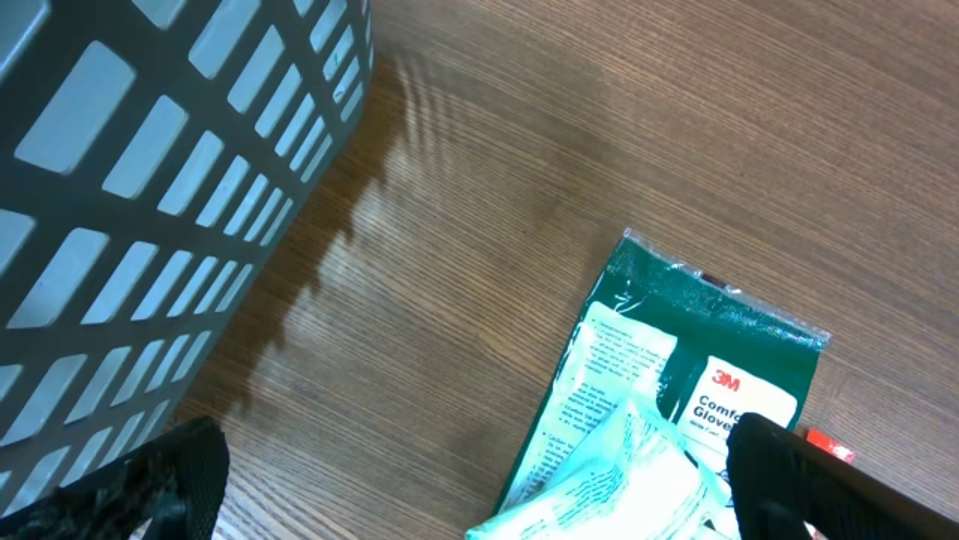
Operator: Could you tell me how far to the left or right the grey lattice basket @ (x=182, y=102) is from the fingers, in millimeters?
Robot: Left 74 mm.
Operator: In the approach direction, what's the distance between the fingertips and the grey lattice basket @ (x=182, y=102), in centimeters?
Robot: 5.5 cm.
